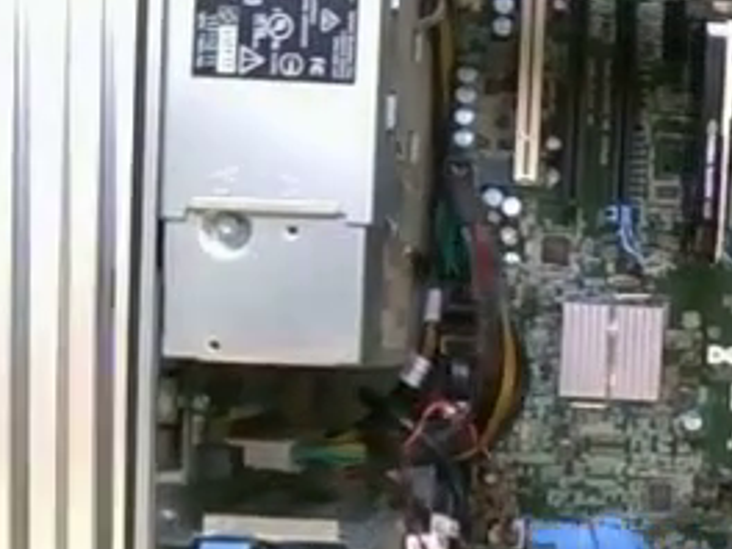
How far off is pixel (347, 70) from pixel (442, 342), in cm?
In the real scene, pixel (442, 342) and pixel (347, 70) are separated by 16.3cm, point to point.
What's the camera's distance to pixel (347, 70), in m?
Pixel (347, 70) appears at a camera distance of 0.358m.
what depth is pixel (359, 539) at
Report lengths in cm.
The distance between the lens and pixel (359, 539) is 36.6cm.
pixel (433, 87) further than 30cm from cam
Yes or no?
yes
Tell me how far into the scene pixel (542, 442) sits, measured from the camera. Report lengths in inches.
The range from the camera to pixel (542, 442) is 19.1in.
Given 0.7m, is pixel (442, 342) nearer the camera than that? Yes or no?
yes
